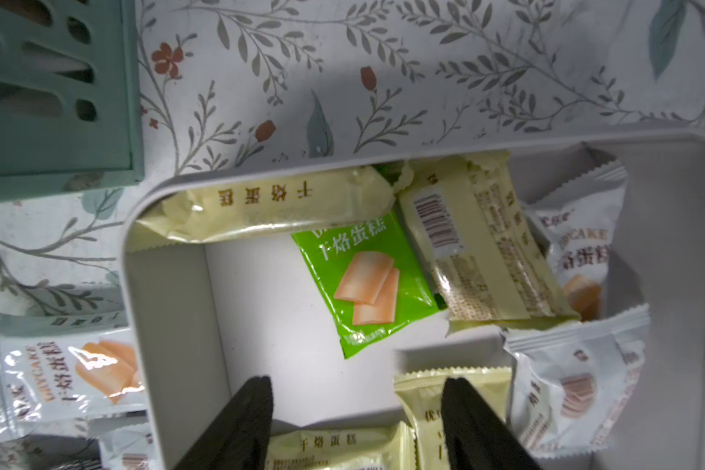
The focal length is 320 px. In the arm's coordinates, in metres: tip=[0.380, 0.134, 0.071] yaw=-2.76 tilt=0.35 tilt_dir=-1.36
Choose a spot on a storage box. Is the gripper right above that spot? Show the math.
Storage box: pixel (685, 278)
Spot straight below the gripper: (356, 325)
Error right in the picture ≈ 0.116 m
Error up in the picture ≈ 0.028 m
Picture right, in the arm's axes = (cos(yaw), sin(yaw)) = (cos(-2.76), sin(-2.76)) = (-0.928, -0.372)
Picture up, in the arm's axes = (-sin(yaw), cos(yaw)) = (0.372, -0.928)
Move = error right × picture right + error up × picture up = 0.116 × (-0.928, -0.372) + 0.028 × (0.372, -0.928) = (-0.097, -0.069) m
New position = tip + move = (0.380, 0.134) + (-0.097, -0.069) = (0.283, 0.065) m
Distance to move = √((-0.097)² + (-0.069)²) = 0.119 m
Lined up (within 0.02 m)? 0.119 ≥ 0.02, so no
